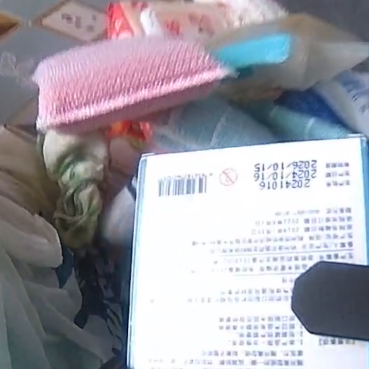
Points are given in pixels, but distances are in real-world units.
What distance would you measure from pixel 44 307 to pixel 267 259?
0.111m

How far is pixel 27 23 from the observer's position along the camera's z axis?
451mm

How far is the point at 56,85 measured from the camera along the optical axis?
25.9cm

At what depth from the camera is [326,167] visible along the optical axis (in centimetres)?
13.8

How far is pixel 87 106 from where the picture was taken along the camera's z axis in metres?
0.252

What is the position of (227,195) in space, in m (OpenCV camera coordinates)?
(0.012, 0.003, 0.143)

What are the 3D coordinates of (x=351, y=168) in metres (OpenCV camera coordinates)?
(0.044, -0.005, 0.136)

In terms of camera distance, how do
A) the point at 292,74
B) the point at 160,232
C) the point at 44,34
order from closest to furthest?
the point at 160,232
the point at 292,74
the point at 44,34

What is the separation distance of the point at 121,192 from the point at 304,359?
17.5 centimetres

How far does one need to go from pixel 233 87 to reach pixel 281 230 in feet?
0.664

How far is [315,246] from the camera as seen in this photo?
13.0 cm

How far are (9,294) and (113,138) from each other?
0.119 metres

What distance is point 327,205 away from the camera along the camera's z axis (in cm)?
13.3

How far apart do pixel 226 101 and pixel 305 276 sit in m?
0.203

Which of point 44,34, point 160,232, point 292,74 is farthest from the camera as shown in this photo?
point 44,34

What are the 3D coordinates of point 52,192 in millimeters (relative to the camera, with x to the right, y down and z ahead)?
(-68, 3, 268)

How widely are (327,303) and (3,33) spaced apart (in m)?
0.403

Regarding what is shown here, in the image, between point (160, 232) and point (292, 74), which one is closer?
point (160, 232)

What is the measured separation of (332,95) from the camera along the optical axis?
36.1 centimetres

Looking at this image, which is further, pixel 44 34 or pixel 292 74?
pixel 44 34

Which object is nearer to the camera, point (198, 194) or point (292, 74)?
point (198, 194)

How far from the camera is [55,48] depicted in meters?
0.432

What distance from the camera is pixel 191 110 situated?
292 millimetres
